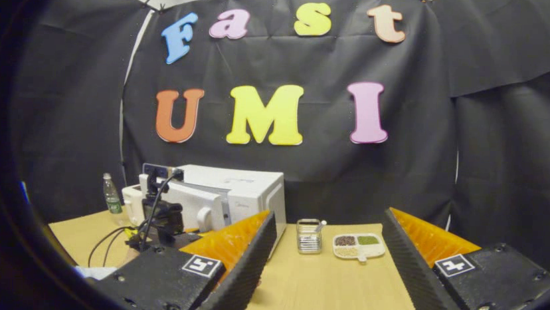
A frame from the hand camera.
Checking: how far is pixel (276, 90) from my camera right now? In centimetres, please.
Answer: 94.2 cm.
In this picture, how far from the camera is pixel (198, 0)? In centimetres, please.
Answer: 100.3 cm.
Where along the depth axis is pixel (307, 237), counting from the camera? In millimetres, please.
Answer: 601 mm.
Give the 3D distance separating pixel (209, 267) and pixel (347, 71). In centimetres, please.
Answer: 97.7 cm.
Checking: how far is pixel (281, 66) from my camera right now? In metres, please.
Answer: 0.934 m.
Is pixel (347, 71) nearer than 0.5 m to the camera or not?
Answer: No.
